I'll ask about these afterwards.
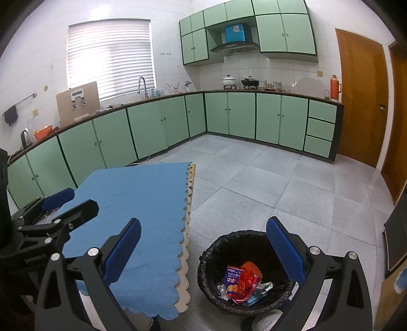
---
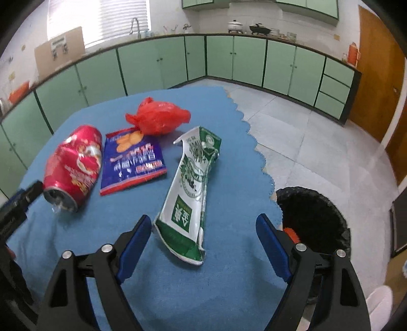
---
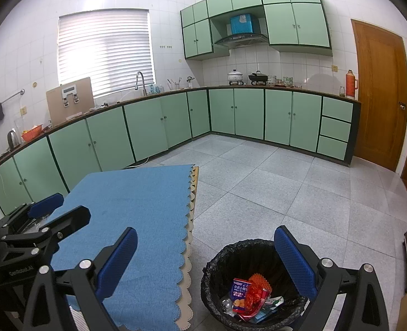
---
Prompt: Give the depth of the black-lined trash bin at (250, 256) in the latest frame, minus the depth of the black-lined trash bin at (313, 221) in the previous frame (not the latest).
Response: 0.14m.

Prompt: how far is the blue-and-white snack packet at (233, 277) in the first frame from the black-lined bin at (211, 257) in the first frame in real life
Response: About 0.17m.

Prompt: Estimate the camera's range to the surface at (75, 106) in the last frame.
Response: About 1.35m.

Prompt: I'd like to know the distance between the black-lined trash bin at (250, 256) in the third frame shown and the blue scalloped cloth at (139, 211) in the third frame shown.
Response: About 0.43m.

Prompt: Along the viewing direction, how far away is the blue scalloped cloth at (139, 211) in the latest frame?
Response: About 0.44m.

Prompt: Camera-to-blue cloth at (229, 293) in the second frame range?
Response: About 0.10m.

